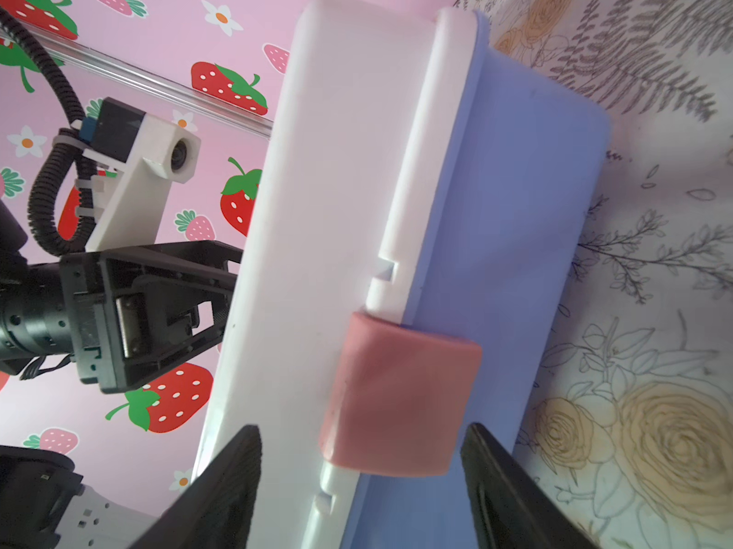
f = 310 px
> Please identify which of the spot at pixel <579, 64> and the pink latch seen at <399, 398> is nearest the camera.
the pink latch seen at <399, 398>
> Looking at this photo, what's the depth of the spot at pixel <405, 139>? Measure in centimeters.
Estimated at 9.2 cm.
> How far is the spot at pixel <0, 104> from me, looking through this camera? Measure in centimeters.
61.4 cm or so.
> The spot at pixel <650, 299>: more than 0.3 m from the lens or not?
No
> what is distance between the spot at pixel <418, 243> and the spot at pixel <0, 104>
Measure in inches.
It's about 38.6 in.
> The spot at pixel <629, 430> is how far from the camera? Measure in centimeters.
11.7 cm or so.
